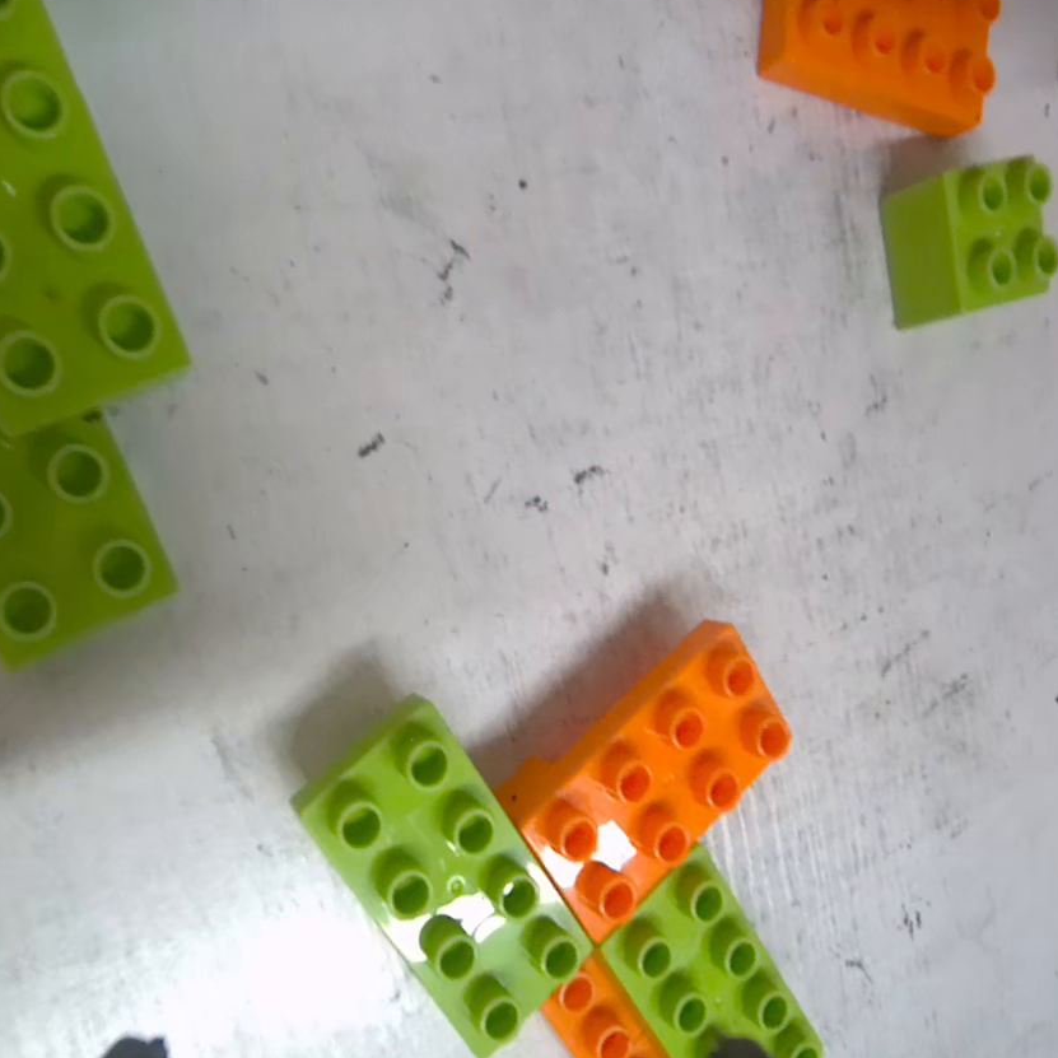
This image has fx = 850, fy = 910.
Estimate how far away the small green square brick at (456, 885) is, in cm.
17.3
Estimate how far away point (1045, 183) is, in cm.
20.3
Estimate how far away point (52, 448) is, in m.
0.140
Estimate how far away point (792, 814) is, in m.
0.218
